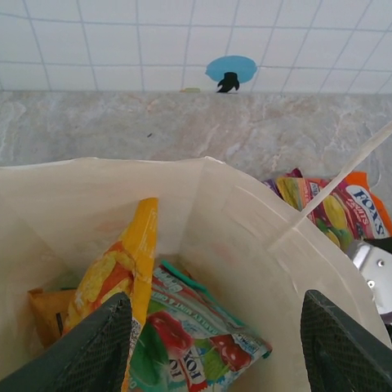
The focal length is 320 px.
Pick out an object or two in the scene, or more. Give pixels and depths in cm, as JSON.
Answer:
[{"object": "paper bag", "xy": [230, 229], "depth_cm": 21.2}]

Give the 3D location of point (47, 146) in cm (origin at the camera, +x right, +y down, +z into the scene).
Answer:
(-21.6, -7.2, 47.7)

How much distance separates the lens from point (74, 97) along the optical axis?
52.9 centimetres

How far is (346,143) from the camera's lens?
0.536 meters

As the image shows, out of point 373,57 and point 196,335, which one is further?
point 373,57

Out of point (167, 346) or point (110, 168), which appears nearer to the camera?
point (110, 168)

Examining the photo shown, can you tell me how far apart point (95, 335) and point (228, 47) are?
53.0 cm

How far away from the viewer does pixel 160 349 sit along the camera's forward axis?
9.10 inches

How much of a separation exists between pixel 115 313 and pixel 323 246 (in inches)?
4.74

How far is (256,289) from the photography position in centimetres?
23.1

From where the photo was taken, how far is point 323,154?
51.9 centimetres

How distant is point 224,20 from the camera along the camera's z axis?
0.477 meters

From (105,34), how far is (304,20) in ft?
0.998

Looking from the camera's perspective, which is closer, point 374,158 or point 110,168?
point 110,168

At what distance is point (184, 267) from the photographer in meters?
0.323

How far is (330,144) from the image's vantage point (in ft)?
1.744

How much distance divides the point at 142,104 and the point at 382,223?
41.5 centimetres

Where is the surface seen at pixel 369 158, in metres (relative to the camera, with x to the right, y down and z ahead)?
(0.293, -0.063, 0.524)
